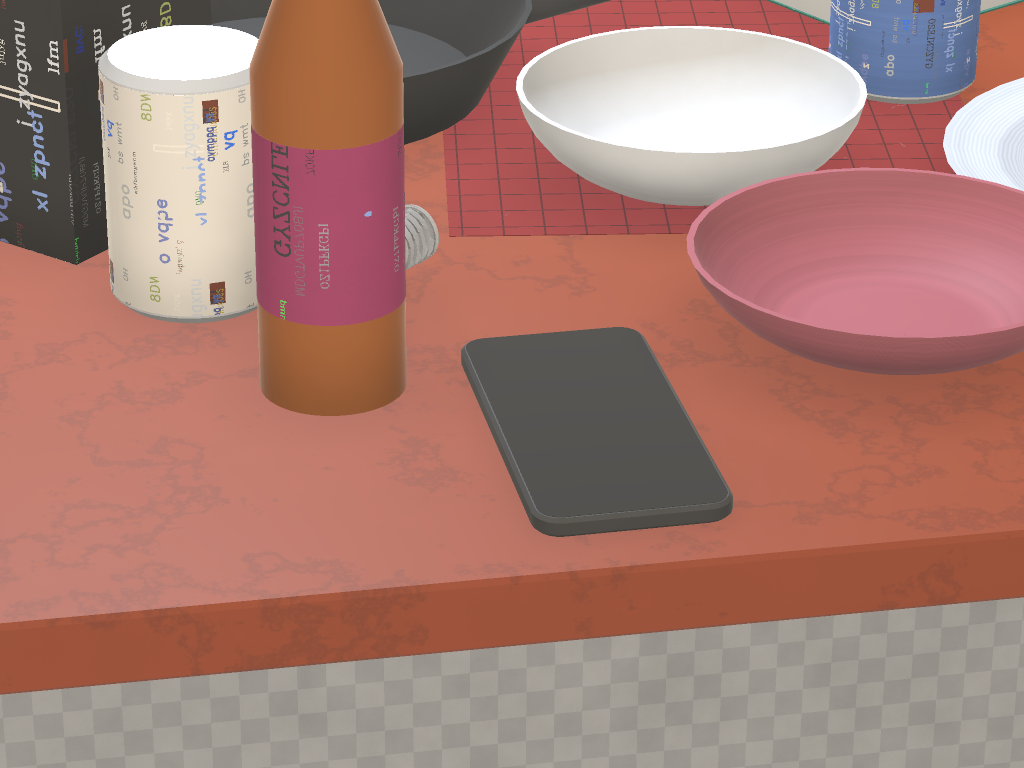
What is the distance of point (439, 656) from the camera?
2.347 metres

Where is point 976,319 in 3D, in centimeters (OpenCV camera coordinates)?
(19.7, -2.7, 137.8)

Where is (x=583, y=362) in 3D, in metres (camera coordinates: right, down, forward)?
(0.029, -0.009, 1.330)

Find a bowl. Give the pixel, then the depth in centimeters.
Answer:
(689,109), 157.2 centimeters

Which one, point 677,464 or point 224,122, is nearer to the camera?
point 677,464

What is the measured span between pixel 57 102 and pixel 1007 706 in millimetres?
1258

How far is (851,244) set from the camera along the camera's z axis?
1.426m

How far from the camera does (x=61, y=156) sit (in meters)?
1.413

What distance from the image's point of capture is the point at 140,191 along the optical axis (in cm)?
135.5

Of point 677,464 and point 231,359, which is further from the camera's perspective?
point 231,359

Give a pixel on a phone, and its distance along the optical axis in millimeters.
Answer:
(593, 432), 1274 millimeters

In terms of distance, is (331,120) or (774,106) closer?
(331,120)

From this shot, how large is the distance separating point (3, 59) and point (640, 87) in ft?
1.071

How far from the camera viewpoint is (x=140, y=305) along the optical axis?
1380mm

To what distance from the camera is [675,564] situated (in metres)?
1.199

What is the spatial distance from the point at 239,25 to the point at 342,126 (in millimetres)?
462

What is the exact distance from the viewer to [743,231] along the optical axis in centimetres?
140.8

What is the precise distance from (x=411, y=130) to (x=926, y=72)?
25.8 centimetres

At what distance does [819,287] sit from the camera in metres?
1.406
